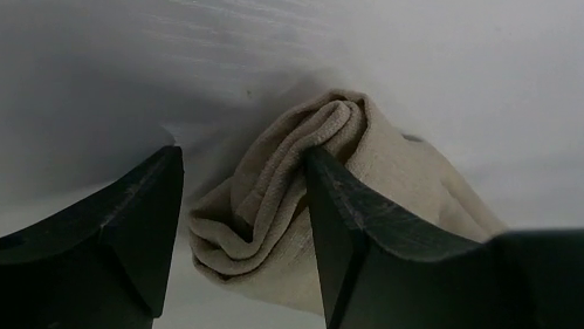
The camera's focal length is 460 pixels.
**Tell me how far the end effector's fingertips are from the cloth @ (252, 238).
a. 0.1 in
b. 0.3 in
c. 1.1 in
d. 0.5 in**
c.

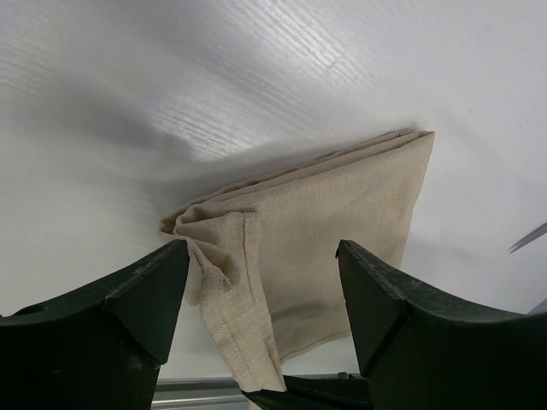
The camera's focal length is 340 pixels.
**Tell me how far the end effector's fingertips are from the cloth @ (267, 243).
a. 3.4 in
b. 9.0 in
c. 5.6 in
d. 14.8 in**
a.

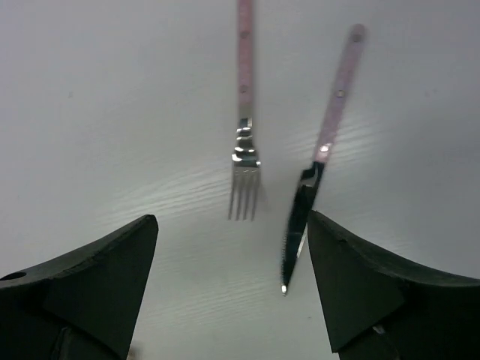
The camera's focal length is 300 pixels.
**Tell me how far the end effector's fingertips are from the fork @ (245, 160).
a. 4.7 in
b. 2.6 in**
a.

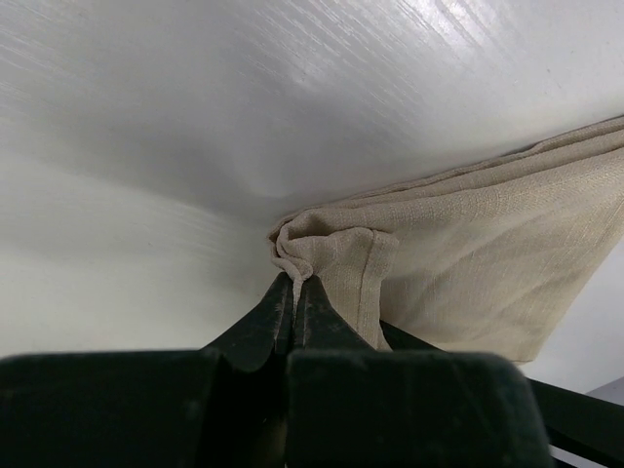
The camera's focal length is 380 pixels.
**Tell me how far the end effector's fingertips are from the cloth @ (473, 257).
a. 6.9 in
b. 1.5 in
c. 4.1 in
d. 2.5 in**
c.

